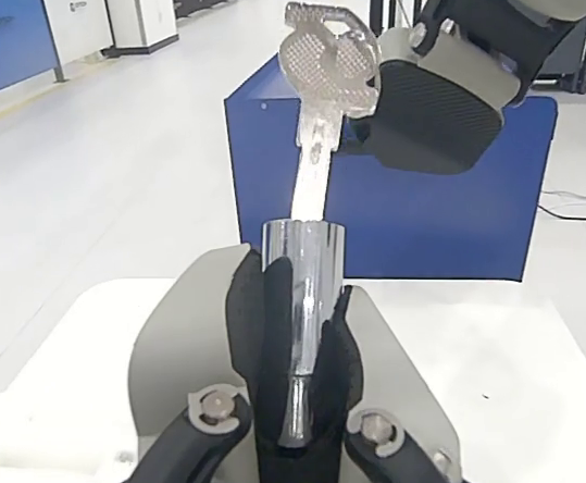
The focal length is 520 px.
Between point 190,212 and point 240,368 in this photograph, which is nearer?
point 240,368

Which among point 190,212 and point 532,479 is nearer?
point 532,479

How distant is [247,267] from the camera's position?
0.119 meters

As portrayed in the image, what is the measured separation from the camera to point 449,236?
707mm

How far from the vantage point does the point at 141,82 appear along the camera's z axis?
202.74 inches

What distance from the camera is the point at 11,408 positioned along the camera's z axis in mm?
449

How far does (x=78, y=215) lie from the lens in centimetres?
242.9

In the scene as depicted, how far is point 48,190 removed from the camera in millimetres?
2759

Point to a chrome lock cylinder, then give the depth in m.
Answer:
[310, 301], 0.115 m

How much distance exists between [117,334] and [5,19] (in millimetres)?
4913

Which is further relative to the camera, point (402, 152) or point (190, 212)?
point (190, 212)

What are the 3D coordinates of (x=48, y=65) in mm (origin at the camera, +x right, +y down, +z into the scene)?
(-2339, -1675, 5129)

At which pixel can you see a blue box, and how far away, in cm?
[394,201], 69.4 cm

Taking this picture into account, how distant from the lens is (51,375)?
546 mm

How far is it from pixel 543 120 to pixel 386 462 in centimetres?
64.4

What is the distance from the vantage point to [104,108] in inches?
171.32

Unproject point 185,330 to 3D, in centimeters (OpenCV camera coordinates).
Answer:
(-2.1, 1.7, 9.9)

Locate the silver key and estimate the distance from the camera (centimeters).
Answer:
(331,61), 13.1 centimeters

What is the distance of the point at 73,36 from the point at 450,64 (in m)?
6.157

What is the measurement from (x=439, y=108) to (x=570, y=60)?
4.491 m
